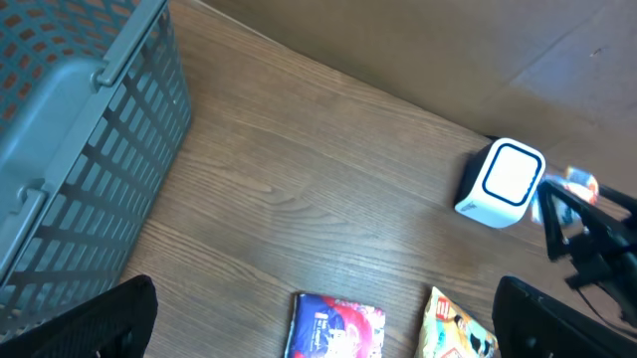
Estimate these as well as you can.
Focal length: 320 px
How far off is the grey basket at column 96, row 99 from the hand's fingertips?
25.0 centimeters
